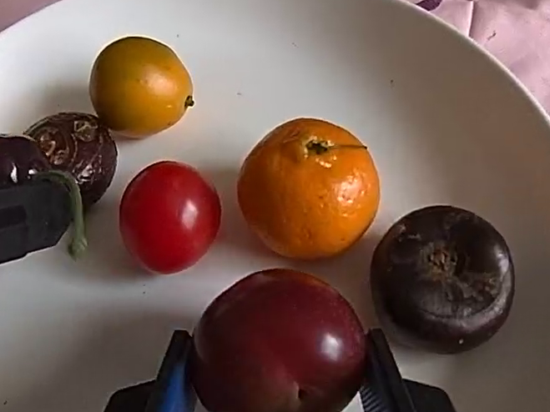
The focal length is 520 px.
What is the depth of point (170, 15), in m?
0.20
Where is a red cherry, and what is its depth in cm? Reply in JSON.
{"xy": [280, 351], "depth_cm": 10.3}
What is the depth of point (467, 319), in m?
0.12
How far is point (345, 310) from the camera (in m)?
0.11
